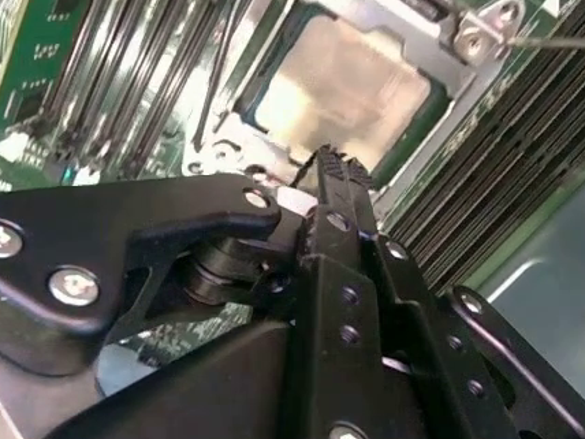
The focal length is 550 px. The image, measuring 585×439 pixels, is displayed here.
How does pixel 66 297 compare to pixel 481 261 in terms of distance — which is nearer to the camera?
pixel 66 297

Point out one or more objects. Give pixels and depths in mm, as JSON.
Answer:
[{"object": "cpu cover", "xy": [406, 6], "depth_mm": 152}]

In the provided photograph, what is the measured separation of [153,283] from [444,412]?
5.3 cm

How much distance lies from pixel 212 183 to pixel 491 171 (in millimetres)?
110

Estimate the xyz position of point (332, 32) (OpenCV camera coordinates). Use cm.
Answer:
(1.2, -5.3, 15.4)

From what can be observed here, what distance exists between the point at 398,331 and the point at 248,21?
102 mm

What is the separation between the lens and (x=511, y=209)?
19.2 cm

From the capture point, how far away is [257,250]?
0.11m

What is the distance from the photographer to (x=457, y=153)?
18.1cm

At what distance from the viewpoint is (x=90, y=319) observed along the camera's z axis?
0.07 m

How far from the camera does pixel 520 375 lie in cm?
10.2

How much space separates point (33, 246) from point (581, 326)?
0.16 metres

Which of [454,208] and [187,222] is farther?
[454,208]

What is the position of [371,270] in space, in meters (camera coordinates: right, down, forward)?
(0.017, 0.011, 0.119)

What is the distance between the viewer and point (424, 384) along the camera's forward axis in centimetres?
8.7

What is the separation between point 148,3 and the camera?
0.15 m

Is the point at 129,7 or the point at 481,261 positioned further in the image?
the point at 481,261

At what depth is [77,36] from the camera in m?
0.16
